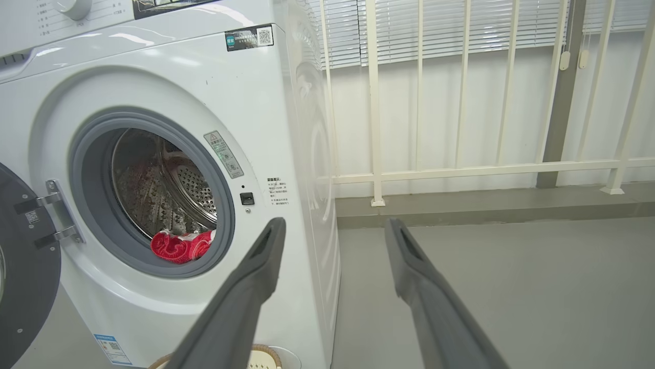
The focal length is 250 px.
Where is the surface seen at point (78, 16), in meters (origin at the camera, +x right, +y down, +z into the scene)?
(-0.369, -0.278, 0.347)

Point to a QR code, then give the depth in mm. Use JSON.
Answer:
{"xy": [265, 37], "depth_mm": 332}

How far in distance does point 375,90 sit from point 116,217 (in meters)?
1.092

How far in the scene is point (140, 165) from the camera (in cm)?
75.9

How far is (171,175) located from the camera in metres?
0.860

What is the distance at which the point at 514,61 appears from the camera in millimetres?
1157

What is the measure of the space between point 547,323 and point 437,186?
0.913 m

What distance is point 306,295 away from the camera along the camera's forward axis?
0.483 metres

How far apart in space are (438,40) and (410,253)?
141.4 cm

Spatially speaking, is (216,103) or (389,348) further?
(389,348)

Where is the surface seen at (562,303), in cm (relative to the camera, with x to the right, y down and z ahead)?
(71.2, 30.2, 72.8)

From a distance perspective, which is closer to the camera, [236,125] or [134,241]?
[236,125]

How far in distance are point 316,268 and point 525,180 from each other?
1.482m

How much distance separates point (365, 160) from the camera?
1.429 meters

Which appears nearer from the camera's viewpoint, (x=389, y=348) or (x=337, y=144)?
(x=389, y=348)

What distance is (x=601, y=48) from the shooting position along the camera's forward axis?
3.307ft

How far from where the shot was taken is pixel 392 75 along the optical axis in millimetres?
1292

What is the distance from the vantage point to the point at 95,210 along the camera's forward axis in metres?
0.508
